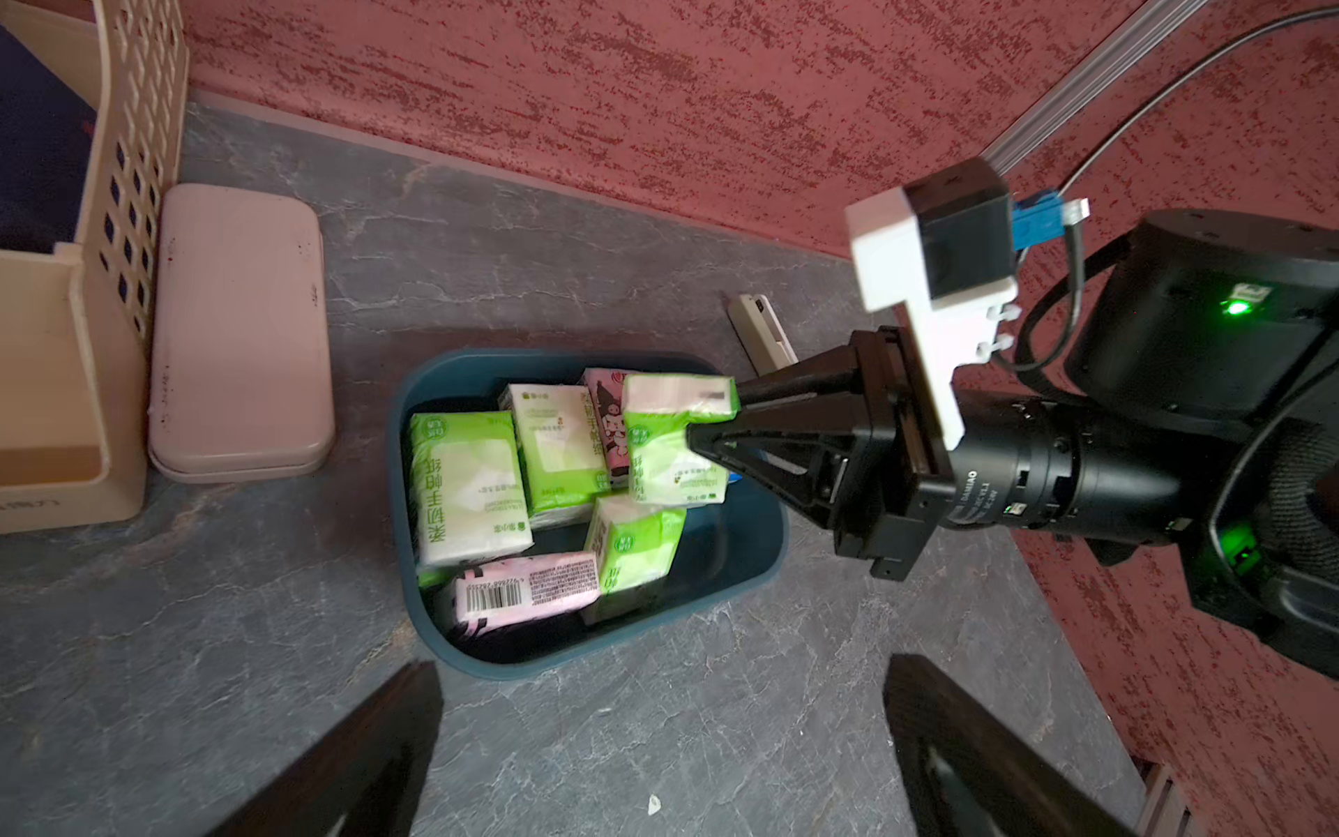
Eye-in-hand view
Of the pink packet seen at (509, 591) and the pink case seen at (239, 385), the object with the longer maximum extent is the pink case.
The real-world distance between the green packet seen at (667, 402) and the dark teal storage box seen at (732, 545) is approximately 18.6 cm.
The estimated distance from the pink case seen at (239, 385) to the pink packet seen at (509, 591) is 16.5 cm.
